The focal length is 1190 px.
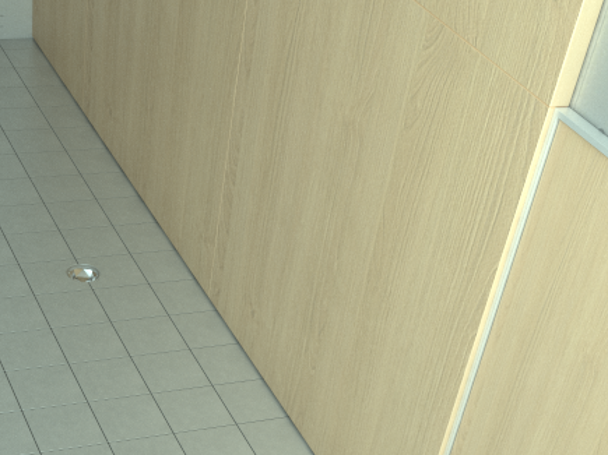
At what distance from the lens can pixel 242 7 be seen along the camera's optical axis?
5976 mm

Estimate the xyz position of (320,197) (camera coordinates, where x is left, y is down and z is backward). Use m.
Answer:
(-0.07, -0.11, -5.36)

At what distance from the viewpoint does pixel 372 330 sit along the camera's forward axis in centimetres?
499

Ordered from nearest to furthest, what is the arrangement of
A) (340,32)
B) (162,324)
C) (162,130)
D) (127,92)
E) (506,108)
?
1. (506,108)
2. (340,32)
3. (162,324)
4. (162,130)
5. (127,92)

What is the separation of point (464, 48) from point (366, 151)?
2.43ft

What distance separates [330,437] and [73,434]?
1.19m

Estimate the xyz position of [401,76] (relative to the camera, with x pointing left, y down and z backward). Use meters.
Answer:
(-0.35, -0.52, -4.73)

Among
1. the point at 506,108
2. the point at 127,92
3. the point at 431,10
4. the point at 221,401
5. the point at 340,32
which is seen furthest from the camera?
the point at 127,92

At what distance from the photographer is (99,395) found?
5.70 meters

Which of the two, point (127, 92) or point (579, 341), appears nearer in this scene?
point (579, 341)

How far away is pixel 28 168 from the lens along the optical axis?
7646 millimetres

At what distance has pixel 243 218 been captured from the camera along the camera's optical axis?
612 centimetres

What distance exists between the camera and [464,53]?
4361 mm

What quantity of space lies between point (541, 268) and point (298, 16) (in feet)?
6.25

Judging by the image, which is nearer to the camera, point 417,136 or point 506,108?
point 506,108

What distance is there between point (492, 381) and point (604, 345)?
24.1 inches

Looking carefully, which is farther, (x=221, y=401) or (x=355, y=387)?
(x=221, y=401)

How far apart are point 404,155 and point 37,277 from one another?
8.60ft

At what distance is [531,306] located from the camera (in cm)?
409

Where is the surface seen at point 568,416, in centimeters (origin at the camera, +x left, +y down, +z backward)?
(-86, 60, -392)

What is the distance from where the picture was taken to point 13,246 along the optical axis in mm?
6801

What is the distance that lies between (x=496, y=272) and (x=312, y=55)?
1.55 meters

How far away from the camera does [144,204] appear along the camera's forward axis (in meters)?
7.47
